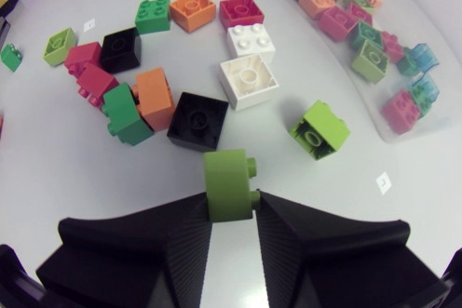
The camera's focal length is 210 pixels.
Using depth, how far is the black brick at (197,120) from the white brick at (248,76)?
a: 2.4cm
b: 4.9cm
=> b
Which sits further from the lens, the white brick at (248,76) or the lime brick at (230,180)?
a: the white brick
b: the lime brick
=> a
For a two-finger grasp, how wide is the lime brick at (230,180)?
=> 1.9cm
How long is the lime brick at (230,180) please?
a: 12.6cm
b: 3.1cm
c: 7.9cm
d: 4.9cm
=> b
